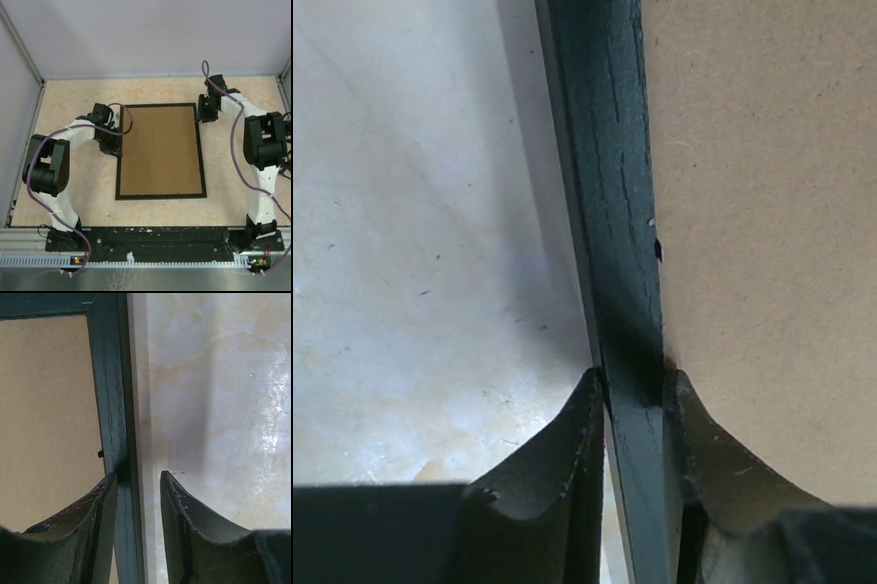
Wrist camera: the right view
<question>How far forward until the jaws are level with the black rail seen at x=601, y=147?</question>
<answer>1.5cm</answer>
